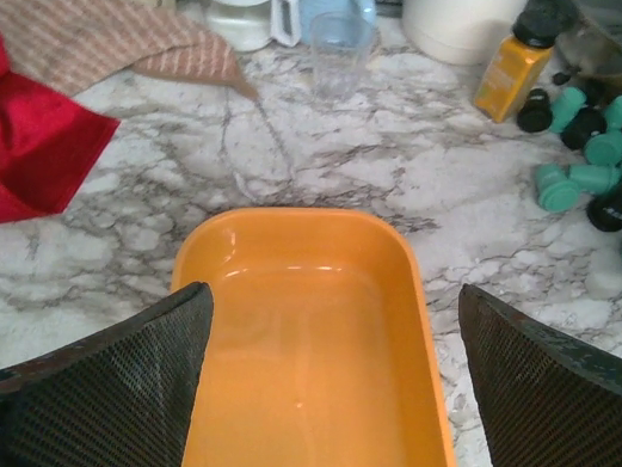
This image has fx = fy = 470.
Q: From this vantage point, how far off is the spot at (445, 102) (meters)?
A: 0.513
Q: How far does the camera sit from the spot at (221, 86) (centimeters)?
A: 49.2
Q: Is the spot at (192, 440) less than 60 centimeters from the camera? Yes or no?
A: Yes
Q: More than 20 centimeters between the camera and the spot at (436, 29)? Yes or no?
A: Yes
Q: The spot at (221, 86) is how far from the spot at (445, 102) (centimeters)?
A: 24.4
